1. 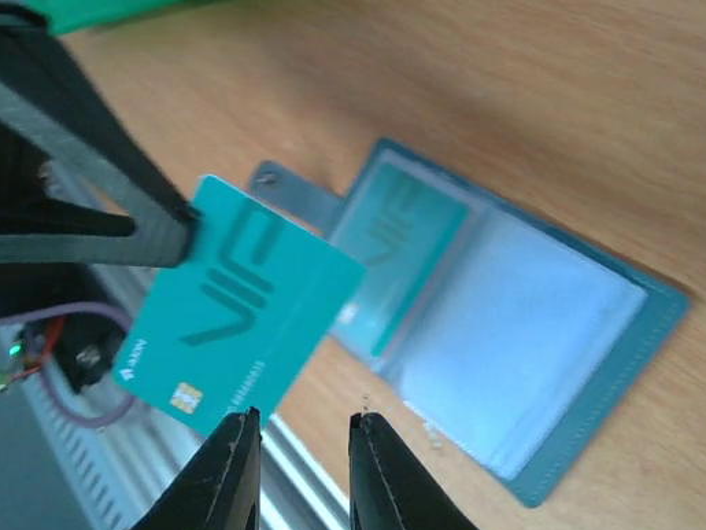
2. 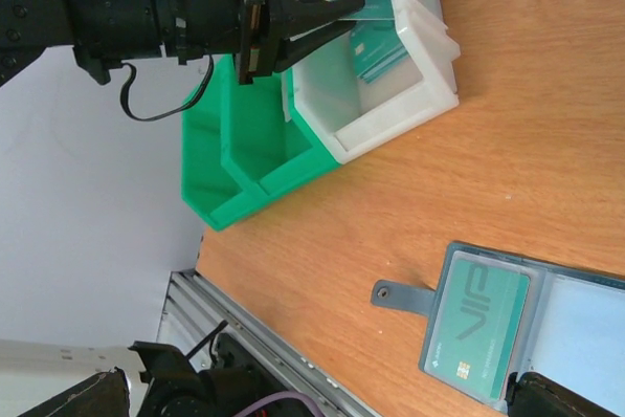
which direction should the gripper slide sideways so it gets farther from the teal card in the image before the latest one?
Right

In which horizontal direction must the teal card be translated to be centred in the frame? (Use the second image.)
Left

